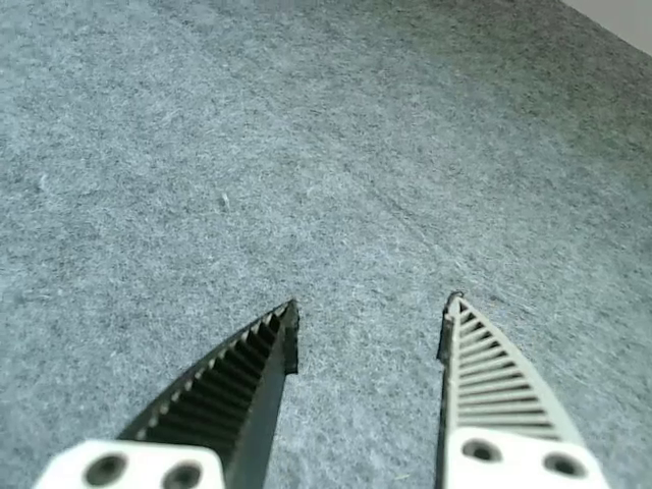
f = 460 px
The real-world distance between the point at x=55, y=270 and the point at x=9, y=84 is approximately 125 mm.
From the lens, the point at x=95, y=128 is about 245 mm away.
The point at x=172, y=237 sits 219 mm from the camera.
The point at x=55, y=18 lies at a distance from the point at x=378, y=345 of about 280 mm.
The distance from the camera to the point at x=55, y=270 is 200 mm.
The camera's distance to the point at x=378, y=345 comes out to 206 mm.
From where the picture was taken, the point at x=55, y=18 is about 287 mm away.
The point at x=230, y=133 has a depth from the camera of 260 mm.
